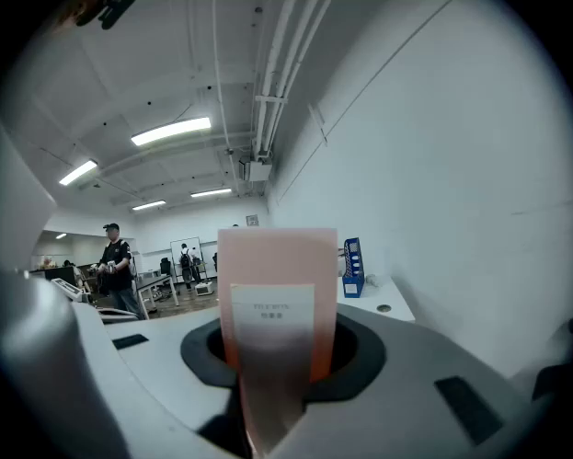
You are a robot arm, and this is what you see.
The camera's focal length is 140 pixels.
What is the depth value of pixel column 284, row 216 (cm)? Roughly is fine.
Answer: 367 cm
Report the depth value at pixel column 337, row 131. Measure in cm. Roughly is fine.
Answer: 119 cm
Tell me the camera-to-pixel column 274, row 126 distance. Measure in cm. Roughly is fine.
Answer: 187 cm
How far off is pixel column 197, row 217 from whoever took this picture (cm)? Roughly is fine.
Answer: 524 cm
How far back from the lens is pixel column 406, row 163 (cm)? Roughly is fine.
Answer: 67 cm
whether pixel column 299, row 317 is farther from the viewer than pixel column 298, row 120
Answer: nope
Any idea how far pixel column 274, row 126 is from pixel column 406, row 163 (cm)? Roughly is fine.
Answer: 193 cm
